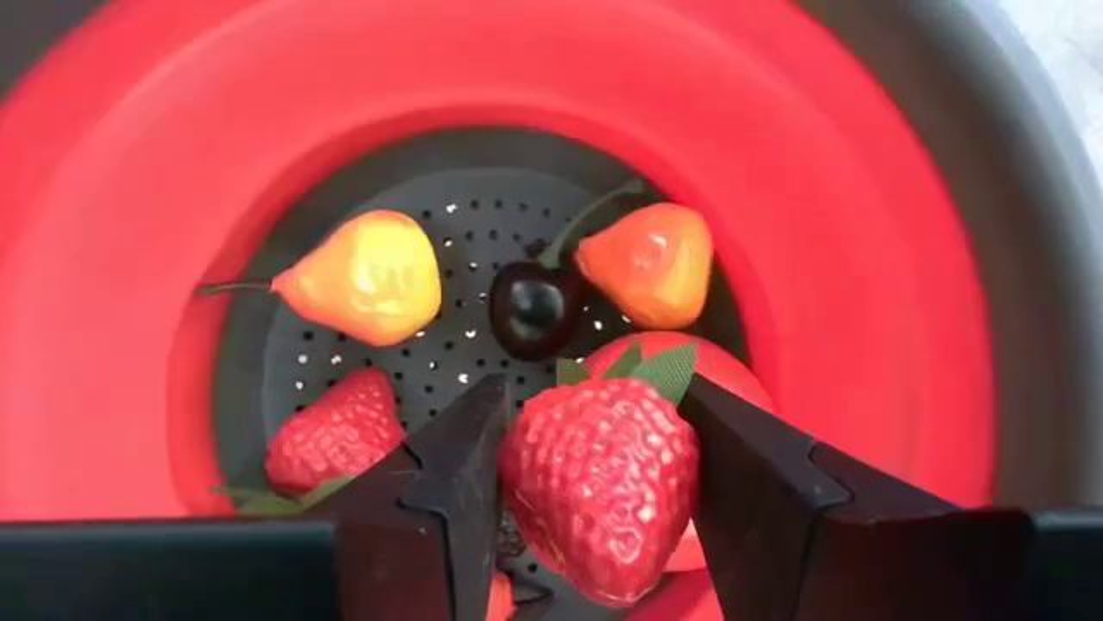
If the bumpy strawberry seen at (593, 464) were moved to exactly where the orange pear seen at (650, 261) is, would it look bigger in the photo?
no
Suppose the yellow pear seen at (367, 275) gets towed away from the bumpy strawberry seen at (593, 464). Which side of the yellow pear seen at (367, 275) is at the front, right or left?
left
